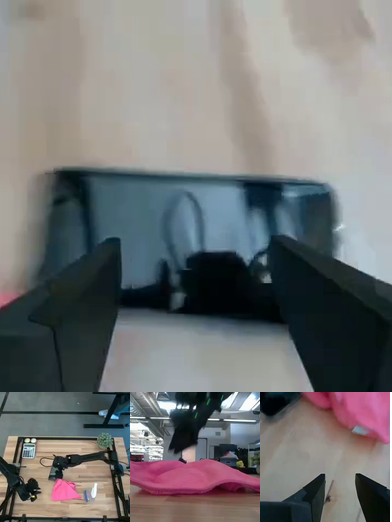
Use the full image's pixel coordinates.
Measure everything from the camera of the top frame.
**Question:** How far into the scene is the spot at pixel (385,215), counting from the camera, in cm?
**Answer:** roughly 19.4 centimeters

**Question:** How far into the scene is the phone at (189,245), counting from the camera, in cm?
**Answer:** roughly 17.9 centimeters

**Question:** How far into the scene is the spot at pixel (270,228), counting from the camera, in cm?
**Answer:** roughly 18.2 centimeters

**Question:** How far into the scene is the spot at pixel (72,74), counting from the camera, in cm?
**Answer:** roughly 22.4 centimeters

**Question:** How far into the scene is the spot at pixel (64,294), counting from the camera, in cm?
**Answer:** roughly 6.5 centimeters

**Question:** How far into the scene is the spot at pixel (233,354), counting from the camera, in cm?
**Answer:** roughly 16.9 centimeters

